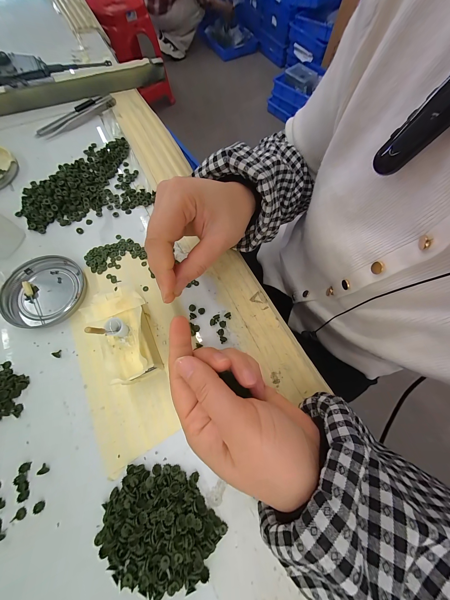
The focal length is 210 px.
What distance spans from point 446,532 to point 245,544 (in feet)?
0.420

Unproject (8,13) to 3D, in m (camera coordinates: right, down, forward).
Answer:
(-0.433, -0.571, 0.414)

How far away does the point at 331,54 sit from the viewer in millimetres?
1412

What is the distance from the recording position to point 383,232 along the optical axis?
17.3 centimetres

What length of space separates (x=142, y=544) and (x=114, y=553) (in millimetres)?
21

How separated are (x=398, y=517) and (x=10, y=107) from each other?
61.4cm

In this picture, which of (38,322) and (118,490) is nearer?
(118,490)

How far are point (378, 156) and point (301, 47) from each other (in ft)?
7.751

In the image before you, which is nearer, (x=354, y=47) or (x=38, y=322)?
(x=354, y=47)

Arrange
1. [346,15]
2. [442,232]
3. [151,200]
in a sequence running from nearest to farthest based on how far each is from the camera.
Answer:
[442,232], [151,200], [346,15]

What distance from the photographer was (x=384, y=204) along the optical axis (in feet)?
0.552

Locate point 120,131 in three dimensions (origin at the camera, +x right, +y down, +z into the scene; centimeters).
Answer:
(-15.8, -25.4, 31.3)

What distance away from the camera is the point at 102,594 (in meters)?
0.142

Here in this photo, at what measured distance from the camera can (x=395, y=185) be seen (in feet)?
0.520

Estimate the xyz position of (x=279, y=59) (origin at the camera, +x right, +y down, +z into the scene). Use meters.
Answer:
(0.486, -2.159, 1.864)

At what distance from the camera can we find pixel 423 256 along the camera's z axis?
0.489ft

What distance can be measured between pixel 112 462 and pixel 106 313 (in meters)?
0.124

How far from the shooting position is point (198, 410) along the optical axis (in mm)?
135

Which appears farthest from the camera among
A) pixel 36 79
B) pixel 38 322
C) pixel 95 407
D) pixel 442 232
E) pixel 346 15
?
pixel 346 15

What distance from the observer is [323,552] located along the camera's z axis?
0.297ft

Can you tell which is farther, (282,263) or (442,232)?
(282,263)

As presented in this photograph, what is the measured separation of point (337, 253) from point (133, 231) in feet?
0.763

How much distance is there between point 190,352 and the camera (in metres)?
0.153
